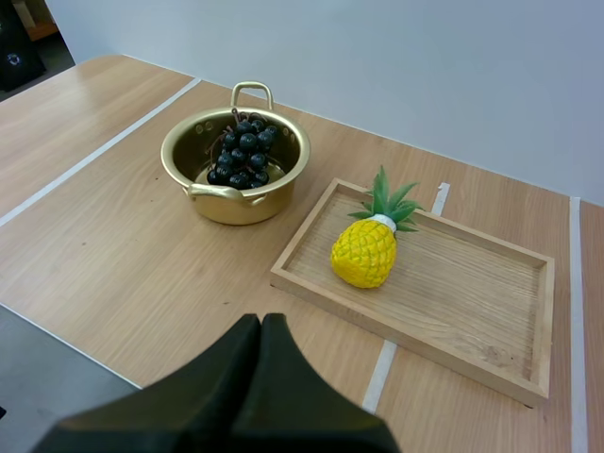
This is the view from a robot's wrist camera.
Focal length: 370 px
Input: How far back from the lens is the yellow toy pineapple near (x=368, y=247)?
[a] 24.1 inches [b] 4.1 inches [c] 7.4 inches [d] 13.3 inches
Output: [d]
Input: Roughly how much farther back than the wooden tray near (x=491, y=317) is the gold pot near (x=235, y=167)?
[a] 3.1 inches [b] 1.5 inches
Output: [a]
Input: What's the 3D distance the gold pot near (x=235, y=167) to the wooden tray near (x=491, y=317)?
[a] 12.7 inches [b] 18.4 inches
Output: [a]
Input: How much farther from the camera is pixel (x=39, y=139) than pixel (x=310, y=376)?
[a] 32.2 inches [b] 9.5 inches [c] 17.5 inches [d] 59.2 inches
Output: [c]
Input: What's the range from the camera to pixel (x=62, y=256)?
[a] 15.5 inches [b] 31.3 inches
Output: [a]
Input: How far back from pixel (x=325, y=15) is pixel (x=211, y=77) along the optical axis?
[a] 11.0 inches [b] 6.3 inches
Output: [b]
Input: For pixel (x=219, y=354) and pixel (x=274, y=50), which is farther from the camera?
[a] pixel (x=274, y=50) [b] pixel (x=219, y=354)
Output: [a]
